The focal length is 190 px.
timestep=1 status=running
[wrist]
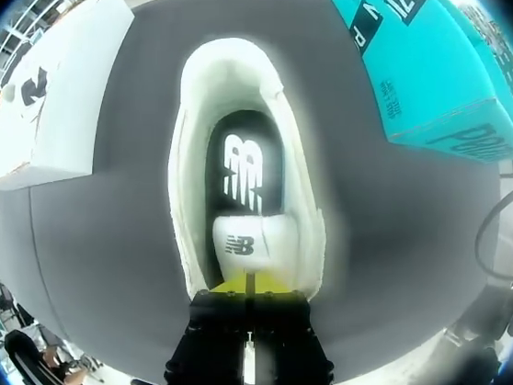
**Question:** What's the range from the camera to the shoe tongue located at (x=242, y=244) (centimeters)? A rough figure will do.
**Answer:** Approximately 12 cm.

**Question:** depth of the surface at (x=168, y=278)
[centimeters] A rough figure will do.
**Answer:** 18 cm from the camera.

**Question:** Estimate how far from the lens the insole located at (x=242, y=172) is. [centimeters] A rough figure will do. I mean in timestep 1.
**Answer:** It's roughly 14 cm from the lens.

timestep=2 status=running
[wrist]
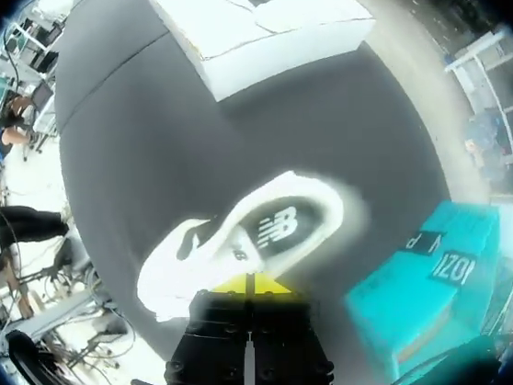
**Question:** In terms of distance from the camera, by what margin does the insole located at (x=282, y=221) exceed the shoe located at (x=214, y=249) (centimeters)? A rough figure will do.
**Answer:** My estimate is 4 cm.

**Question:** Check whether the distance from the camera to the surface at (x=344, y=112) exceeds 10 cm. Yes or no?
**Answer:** yes

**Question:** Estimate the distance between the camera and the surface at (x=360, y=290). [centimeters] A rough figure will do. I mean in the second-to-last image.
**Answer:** Roughly 19 cm from the viewpoint.

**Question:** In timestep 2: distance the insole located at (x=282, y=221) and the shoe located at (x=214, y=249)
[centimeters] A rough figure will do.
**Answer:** Somewhere around 8 cm.

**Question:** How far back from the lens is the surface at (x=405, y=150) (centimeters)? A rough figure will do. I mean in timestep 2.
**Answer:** 26 cm, roughly.

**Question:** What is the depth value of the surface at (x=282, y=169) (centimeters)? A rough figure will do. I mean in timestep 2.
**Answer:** It's 26 cm away.

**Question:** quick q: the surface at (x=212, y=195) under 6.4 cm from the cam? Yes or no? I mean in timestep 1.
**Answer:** no

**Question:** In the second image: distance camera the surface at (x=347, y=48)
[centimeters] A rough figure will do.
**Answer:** 25 cm or so.

